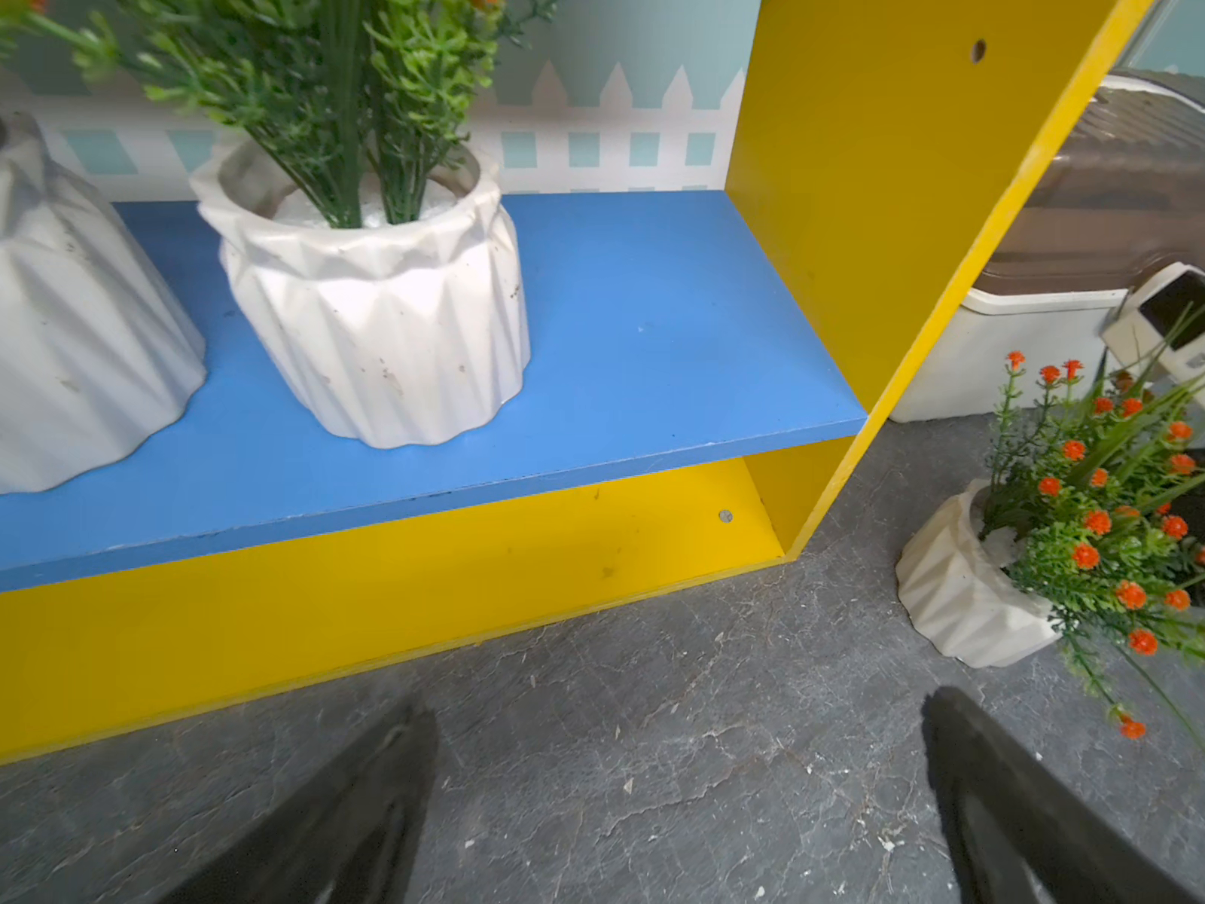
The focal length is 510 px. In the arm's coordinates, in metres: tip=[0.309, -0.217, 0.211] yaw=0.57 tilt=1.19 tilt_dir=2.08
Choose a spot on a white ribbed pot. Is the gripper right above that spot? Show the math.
White ribbed pot: at (386, 315)
Going straight down, the gripper lands at: (617, 836)
Gap right in the picture ≈ -0.089 m
Gap up in the picture ≈ 0.102 m
Picture right, in the arm's axes = (cos(yaw), sin(yaw)) = (cos(0.57), sin(0.57)) = (0.842, 0.540)
Picture up, in the arm's axes = (-sin(yaw), cos(yaw)) = (-0.540, 0.842)
Move = gap right × picture right + gap up × picture up = -0.089 × (0.842, 0.540) + 0.102 × (-0.540, 0.842) = (-0.130, 0.038) m
New position = tip + move = (0.309, -0.217) + (-0.130, 0.038) = (0.179, -0.179) m
Distance to move = √((-0.130)² + 0.038²) = 0.135 m
Lined up (within 0.02 m)? 0.135 ≥ 0.02, so no
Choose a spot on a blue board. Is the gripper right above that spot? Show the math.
Blue board: at (682, 368)
Going straight down, the gripper lands at: (617, 836)
Gap right in the picture ≈ 0.010 m
Gap up in the picture ≈ 0.156 m
Picture right, in the arm's axes = (cos(yaw), sin(yaw)) = (cos(0.57), sin(0.57)) = (0.842, 0.540)
Picture up, in the arm's axes = (-sin(yaw), cos(yaw)) = (-0.540, 0.842)
Move = gap right × picture right + gap up × picture up = 0.010 × (0.842, 0.540) + 0.156 × (-0.540, 0.842) = (-0.076, 0.137) m
New position = tip + move = (0.309, -0.217) + (-0.076, 0.137) = (0.233, -0.080) m
Distance to move = √((-0.076)² + 0.137²) = 0.157 m
Lined up (within 0.02 m)? 0.157 ≥ 0.02, so no
